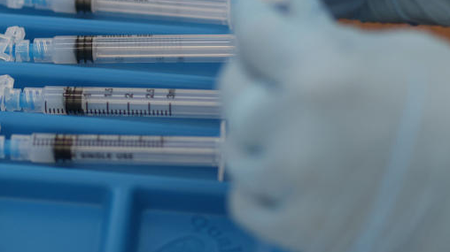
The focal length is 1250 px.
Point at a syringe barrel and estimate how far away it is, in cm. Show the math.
Pixel: (133, 49)
Edge pixels: (32, 49), (235, 47)
Span in pixels = sqrt((235 - 32)**2 + (49 - 47)**2) = 203 px
True span ~ 8.0 cm
Distance = focal length * true span / span in pixels = 1250 * 8.0 / 203 = 49.3 cm
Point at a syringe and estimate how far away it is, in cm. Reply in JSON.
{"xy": [24, 143], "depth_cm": 47.3}
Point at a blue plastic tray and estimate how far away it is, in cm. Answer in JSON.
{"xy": [15, 202], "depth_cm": 47.6}
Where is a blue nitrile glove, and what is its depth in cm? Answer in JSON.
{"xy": [397, 151], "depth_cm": 37.6}
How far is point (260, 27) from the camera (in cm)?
39.5
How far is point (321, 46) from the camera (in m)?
0.383
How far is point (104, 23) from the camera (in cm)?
50.8
